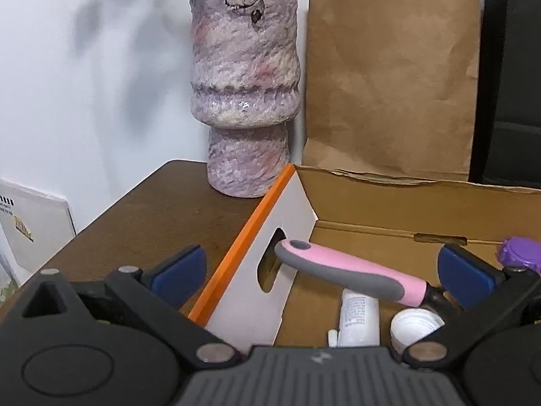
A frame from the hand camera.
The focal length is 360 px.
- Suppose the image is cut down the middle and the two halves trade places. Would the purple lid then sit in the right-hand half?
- No.
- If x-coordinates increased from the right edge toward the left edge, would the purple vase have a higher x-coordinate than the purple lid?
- Yes.
